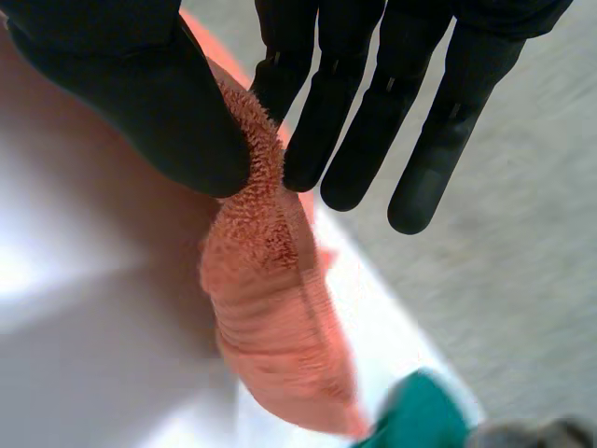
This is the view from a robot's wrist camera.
- What's the depth of the point at column 460, row 296 in this frame? Don't use digits.
- twenty-two inches
- What distance is the point at column 573, row 40 from the camera at? Don't use digits.
- eighteen inches
- Where along the depth axis is the point at column 514, row 371, counting from the camera? Don't use digits.
- twenty-one inches
- The point at column 491, row 418 — depth? Don't use digits.
- twenty-two inches
- Range to the point at column 525, row 375? Don't use digits.
- twenty-one inches
